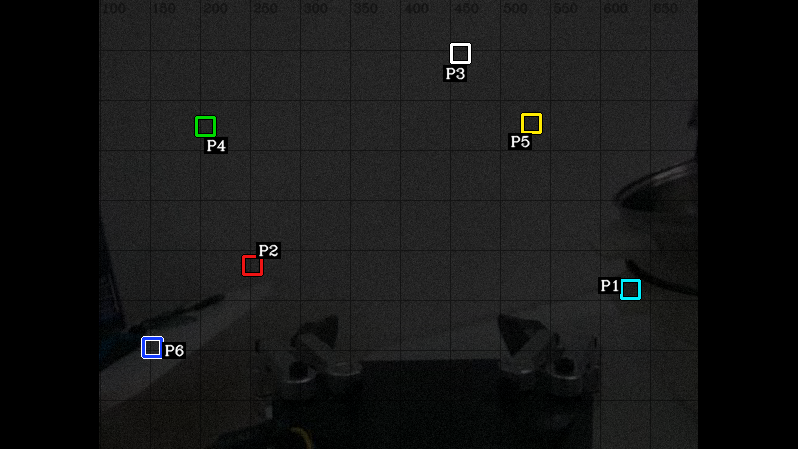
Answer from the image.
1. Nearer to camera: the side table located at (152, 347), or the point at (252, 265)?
side table located at (152, 347)
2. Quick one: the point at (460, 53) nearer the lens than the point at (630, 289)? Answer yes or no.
no
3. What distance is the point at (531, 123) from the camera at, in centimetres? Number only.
70
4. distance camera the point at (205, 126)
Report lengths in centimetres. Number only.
78
